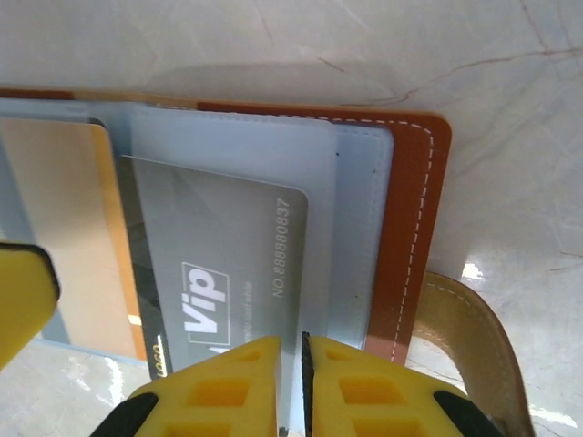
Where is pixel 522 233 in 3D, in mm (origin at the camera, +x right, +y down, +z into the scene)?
(57, 3, 86)

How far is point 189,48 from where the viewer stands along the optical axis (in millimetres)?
90

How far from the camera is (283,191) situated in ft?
0.274

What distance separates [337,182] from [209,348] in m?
0.067

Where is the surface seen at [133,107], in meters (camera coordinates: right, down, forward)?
(-0.040, -0.029, 0.092)

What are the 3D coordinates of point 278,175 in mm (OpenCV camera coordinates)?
(-2, -10, 83)

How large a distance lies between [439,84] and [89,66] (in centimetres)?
9.2

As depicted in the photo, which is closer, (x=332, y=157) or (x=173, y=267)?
(x=332, y=157)

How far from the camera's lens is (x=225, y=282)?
98mm

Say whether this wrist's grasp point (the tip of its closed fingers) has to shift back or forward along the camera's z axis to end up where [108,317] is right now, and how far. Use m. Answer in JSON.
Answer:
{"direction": "forward", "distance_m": 0.031}

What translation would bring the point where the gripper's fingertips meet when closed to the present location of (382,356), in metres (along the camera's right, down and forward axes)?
(0.026, 0.004, 0.009)

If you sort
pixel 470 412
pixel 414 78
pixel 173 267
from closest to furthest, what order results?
pixel 470 412
pixel 414 78
pixel 173 267

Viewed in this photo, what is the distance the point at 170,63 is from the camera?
0.093 meters

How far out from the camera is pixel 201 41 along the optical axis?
8.8cm

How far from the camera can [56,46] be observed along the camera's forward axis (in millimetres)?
100

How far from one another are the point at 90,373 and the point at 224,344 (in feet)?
0.327

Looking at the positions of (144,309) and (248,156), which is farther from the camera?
(144,309)

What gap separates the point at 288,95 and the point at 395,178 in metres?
0.033

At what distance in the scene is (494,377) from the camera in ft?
0.251

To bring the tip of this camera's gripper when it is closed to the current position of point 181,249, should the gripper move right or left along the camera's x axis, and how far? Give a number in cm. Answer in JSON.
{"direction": "left", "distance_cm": 3.1}

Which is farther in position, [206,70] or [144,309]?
[144,309]

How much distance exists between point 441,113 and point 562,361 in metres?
0.076

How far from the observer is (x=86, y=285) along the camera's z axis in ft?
0.394

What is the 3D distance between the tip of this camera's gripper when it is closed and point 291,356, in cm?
1.1

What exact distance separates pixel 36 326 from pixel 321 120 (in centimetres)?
7.5

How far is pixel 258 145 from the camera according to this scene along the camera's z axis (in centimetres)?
8.2

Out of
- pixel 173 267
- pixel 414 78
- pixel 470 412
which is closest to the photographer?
pixel 470 412
